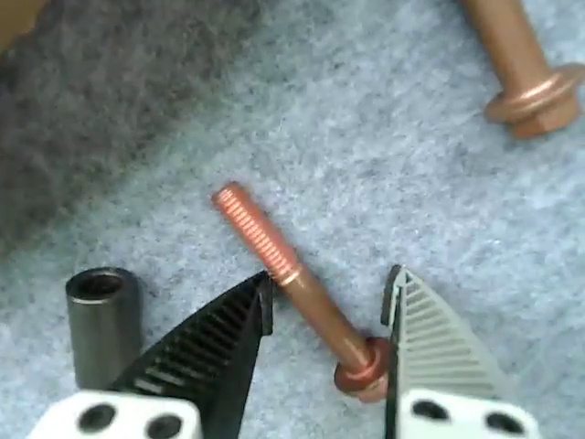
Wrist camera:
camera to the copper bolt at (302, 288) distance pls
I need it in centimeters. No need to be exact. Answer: 13 cm
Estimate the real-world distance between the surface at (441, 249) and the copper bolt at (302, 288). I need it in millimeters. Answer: 46 mm
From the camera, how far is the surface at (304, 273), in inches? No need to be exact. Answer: 5 in
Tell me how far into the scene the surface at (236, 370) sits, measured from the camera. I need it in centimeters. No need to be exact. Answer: 10 cm
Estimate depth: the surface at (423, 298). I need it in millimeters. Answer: 110 mm
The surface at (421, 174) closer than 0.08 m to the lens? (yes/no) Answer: No
